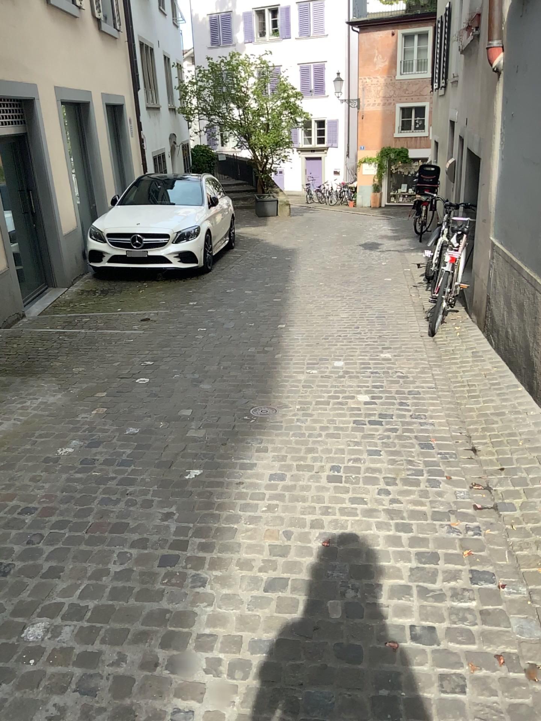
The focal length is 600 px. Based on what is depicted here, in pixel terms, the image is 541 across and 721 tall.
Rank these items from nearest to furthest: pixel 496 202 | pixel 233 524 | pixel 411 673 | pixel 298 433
pixel 411 673 < pixel 233 524 < pixel 298 433 < pixel 496 202

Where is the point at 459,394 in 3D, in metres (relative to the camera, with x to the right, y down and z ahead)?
(1.26, 0.28, 3.98)

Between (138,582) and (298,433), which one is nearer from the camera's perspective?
(138,582)

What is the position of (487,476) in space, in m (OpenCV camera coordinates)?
(1.09, 0.61, 2.99)

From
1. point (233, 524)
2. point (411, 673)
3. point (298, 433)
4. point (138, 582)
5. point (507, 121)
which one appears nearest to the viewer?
point (411, 673)

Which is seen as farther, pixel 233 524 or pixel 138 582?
pixel 233 524

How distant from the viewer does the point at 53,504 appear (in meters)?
2.87

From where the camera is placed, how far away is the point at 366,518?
2689 mm

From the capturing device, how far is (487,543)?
2486 mm

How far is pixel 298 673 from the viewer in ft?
6.24

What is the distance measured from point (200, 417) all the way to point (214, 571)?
1.55 meters

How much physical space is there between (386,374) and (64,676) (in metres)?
3.08

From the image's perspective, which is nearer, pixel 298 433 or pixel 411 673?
pixel 411 673

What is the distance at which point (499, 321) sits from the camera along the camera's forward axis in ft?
15.0

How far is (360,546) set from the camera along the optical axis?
2496 mm

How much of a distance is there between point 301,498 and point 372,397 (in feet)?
4.45

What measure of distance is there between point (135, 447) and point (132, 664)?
5.21 feet

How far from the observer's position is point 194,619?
2123mm

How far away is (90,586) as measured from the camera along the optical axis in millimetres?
2301

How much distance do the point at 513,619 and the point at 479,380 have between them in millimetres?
2302

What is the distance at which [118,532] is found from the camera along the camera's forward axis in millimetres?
2627

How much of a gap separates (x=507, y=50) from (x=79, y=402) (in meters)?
3.89

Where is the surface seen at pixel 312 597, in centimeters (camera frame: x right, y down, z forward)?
(16, 90, 222)
